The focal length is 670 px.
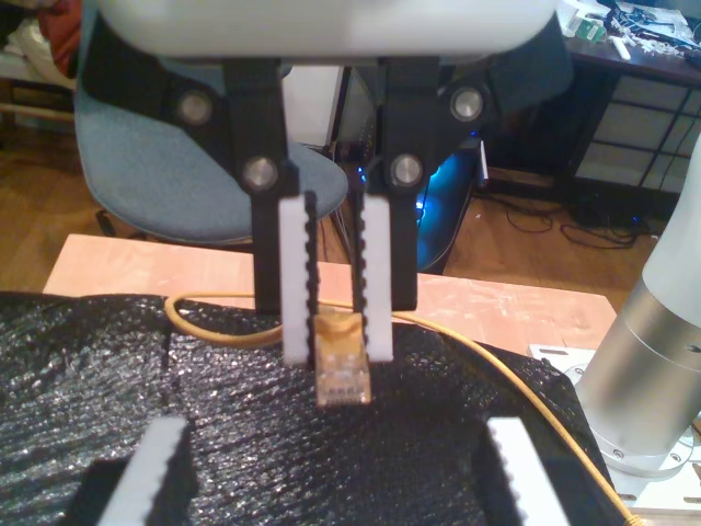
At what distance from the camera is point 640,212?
2.388m

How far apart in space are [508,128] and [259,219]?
2.256 metres

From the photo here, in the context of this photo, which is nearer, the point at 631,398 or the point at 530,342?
the point at 631,398

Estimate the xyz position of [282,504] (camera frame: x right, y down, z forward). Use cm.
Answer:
(-4.0, 13.7, 38.8)

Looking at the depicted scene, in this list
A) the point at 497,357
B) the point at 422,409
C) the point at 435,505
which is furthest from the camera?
the point at 497,357

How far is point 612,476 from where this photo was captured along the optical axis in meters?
0.552

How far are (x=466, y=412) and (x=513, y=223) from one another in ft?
5.987

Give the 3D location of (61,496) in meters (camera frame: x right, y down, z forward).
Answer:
(-0.158, 0.124, 0.367)

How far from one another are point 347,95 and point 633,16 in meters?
0.813

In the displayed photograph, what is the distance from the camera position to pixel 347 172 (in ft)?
6.884

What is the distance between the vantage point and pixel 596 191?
7.681 ft

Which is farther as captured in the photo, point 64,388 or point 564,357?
point 564,357

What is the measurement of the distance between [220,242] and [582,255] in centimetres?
135.9

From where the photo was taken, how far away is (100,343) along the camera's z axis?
45.3 centimetres

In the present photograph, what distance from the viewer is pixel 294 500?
39.1cm

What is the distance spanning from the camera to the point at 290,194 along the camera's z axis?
0.478 ft

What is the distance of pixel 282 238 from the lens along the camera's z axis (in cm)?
14.7

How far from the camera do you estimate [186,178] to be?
50.20 inches

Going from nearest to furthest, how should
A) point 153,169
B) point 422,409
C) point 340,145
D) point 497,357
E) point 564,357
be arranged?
1. point 422,409
2. point 497,357
3. point 564,357
4. point 153,169
5. point 340,145

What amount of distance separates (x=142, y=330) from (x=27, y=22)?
1409 millimetres

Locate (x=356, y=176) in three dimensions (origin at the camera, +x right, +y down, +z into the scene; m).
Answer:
(0.014, -0.273, 2.003)

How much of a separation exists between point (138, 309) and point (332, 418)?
0.533 feet

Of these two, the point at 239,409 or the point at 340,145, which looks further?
the point at 340,145
